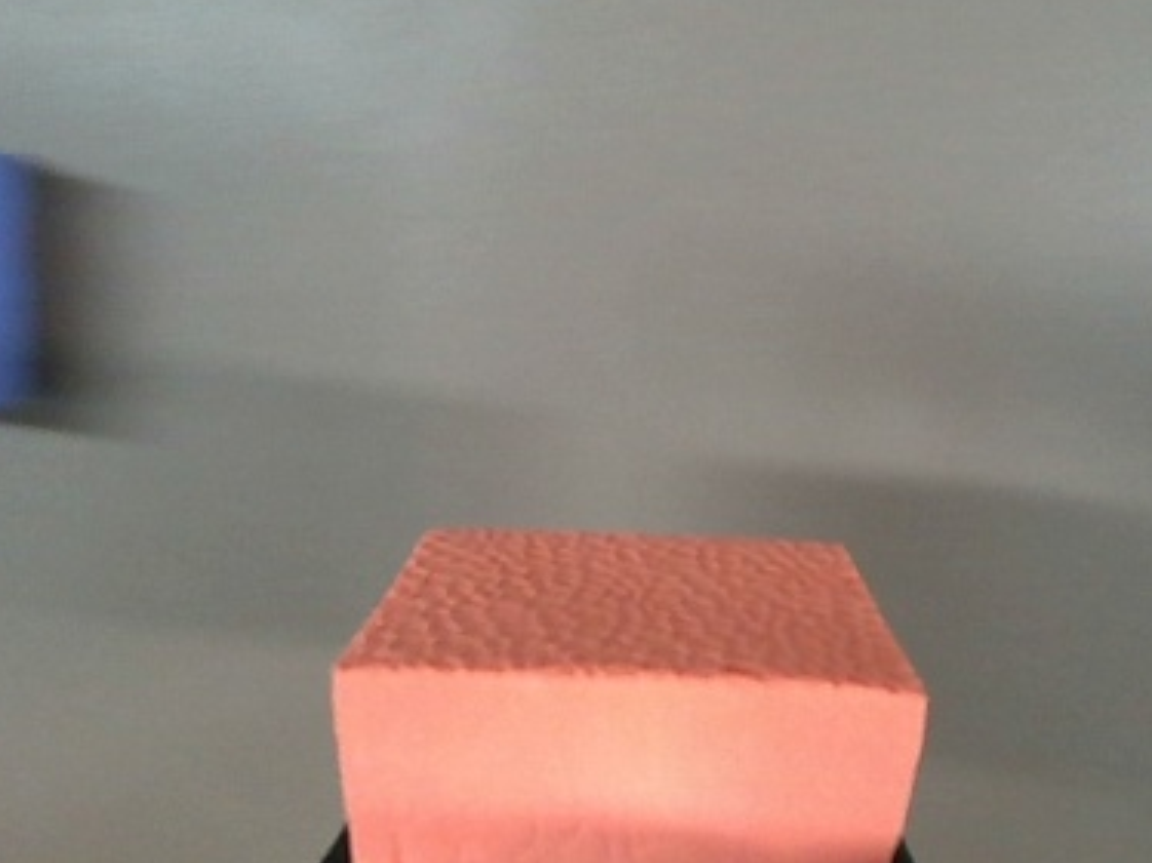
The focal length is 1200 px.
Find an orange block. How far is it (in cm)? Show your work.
Position in the image: (629, 753)
Endpoints: (352, 835), (900, 835)
Span in pixels = 900 − 352 = 548 px
Actual span ≈ 5.6 cm
Depth = focal length × actual span ÷ span in pixels = 1200 × 5.6 ÷ 548 = 12.3 cm
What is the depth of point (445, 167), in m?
0.276
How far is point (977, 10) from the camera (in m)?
0.266
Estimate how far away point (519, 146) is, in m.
0.275
